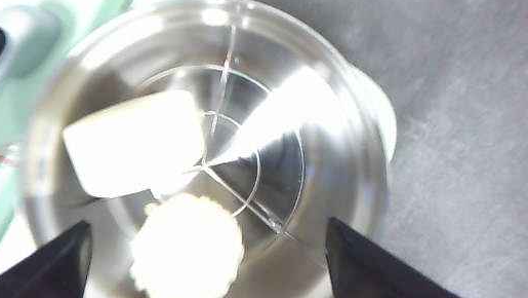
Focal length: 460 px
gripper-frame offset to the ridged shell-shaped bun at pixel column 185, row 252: 0.012 metres left, 0.063 metres down and 0.077 metres forward.
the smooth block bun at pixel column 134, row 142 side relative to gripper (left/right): Left.
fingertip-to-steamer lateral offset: 0.046 metres right.
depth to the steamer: 0.188 metres.
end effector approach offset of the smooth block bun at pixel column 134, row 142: 0.077 metres.
